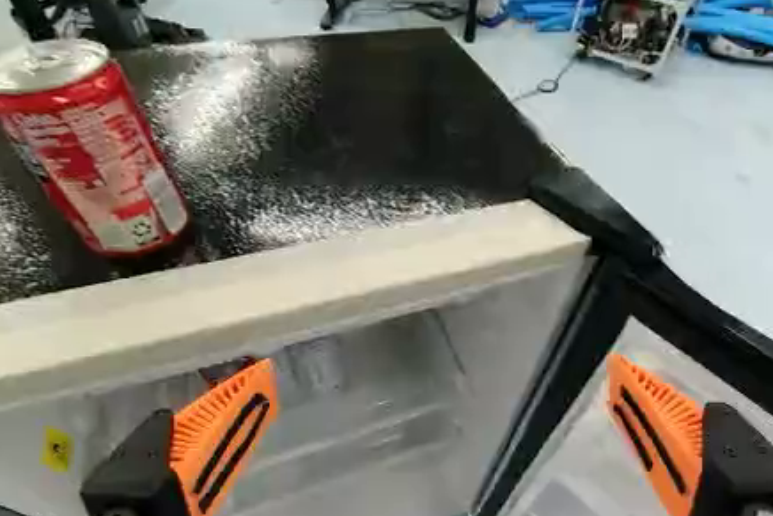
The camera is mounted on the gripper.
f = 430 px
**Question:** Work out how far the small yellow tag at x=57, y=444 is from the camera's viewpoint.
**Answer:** 31.7 centimetres, roughly.

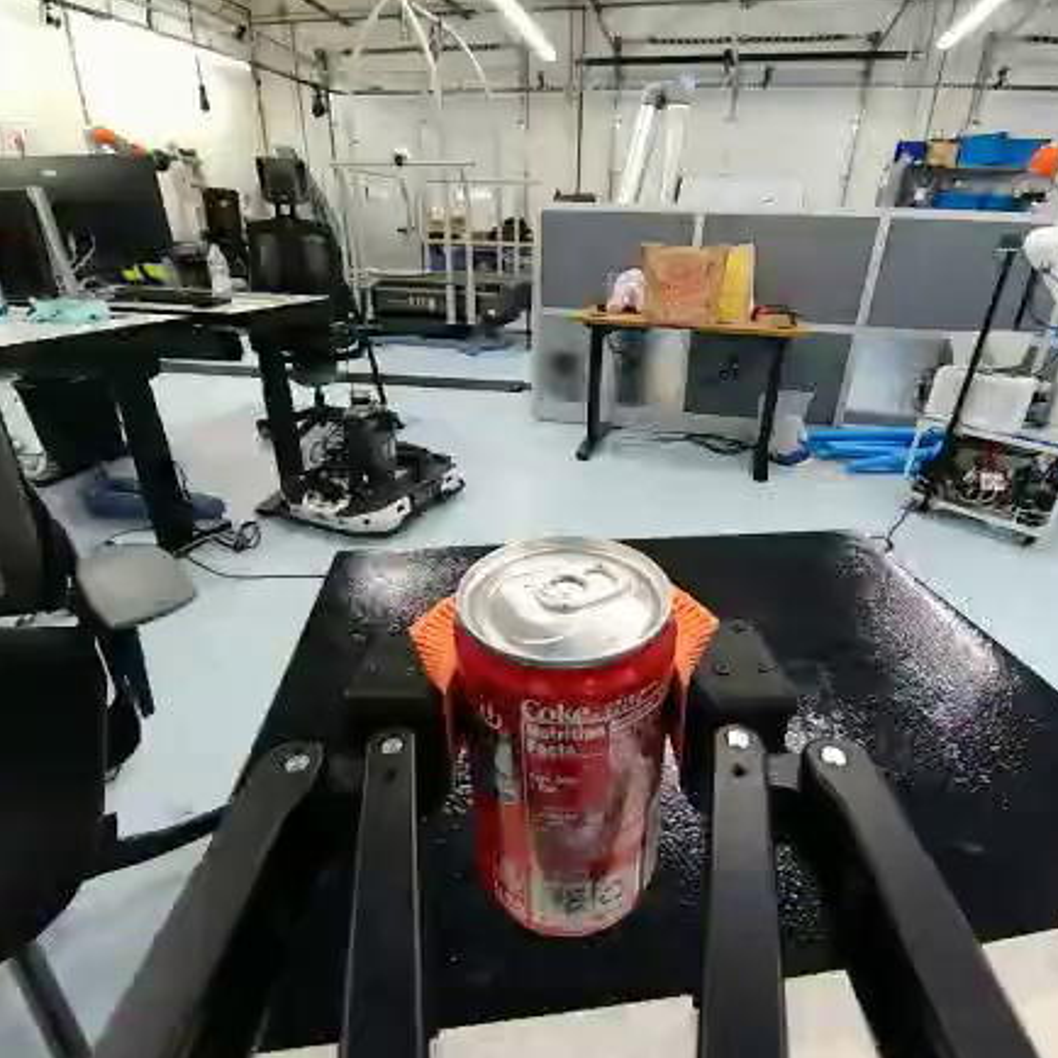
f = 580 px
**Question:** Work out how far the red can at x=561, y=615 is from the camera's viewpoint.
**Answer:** 14.4 centimetres, roughly.

